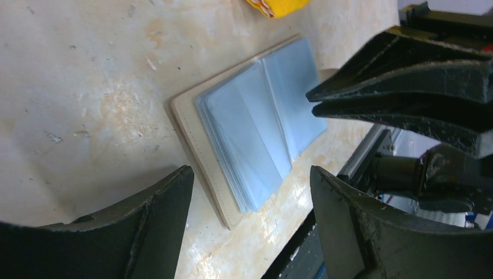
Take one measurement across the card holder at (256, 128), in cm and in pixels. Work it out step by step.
Actual size ≈ 10.1 cm
Edge pixels: (233, 65), (288, 175)
Size in pixels = √((288 - 233)² + (175 - 65)²) = 123 px
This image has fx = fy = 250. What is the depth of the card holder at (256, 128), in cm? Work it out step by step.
Depth = focal length × actual size / size in pixels = 250 × 10.1 / 123 = 20.5 cm
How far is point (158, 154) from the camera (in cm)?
14.2
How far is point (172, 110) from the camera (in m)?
0.15
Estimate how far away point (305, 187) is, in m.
0.27
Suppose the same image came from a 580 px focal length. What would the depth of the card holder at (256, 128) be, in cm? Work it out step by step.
Depth = focal length × actual size / size in pixels = 580 × 10.1 / 123 = 47.6 cm
